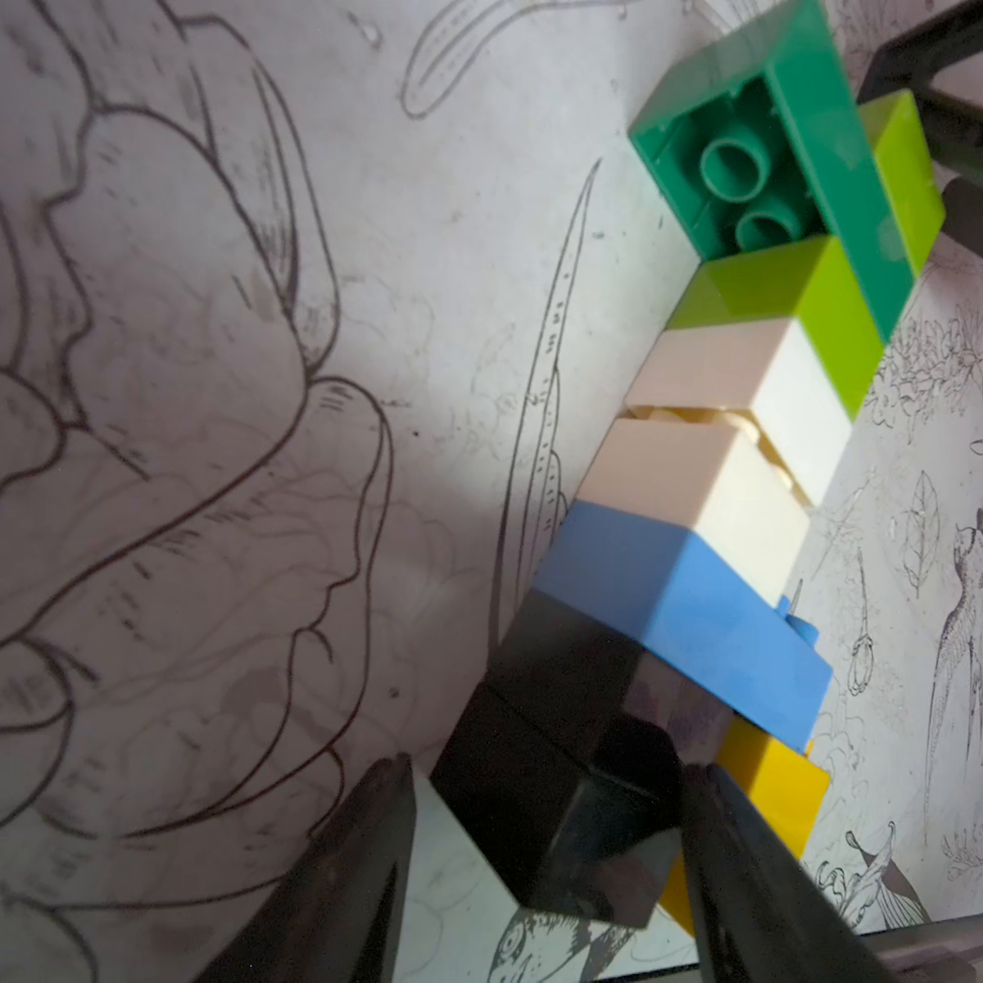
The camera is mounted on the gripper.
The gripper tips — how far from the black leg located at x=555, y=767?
The fingertips are 1.1 cm from the black leg located at x=555, y=767.
